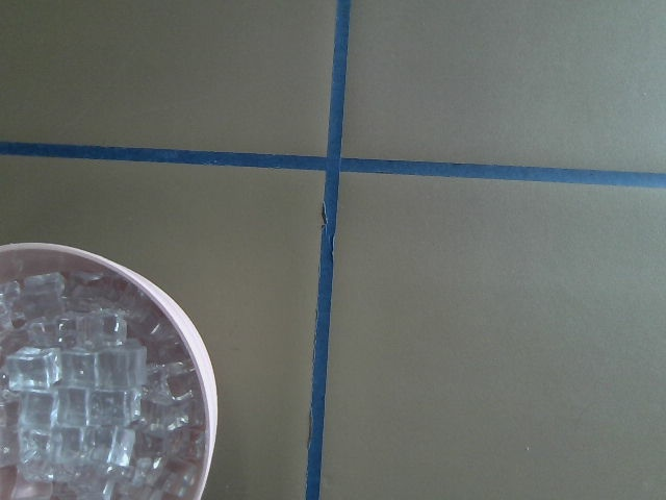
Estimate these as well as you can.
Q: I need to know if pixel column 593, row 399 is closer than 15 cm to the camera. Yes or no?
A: no
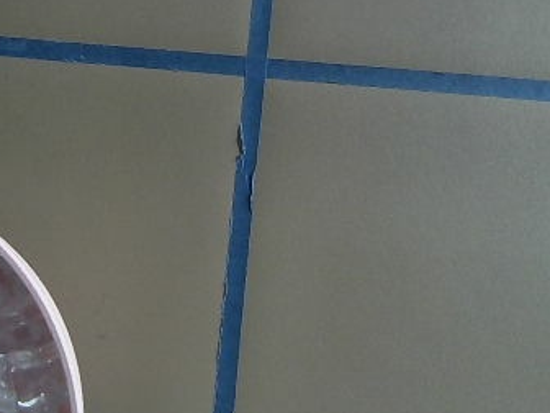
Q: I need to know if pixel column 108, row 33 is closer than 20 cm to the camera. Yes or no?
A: no
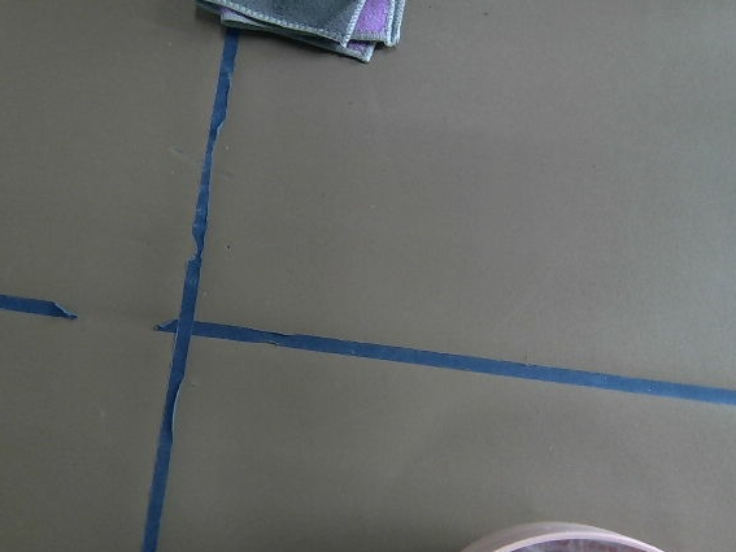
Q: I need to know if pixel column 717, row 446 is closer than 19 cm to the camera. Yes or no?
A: no
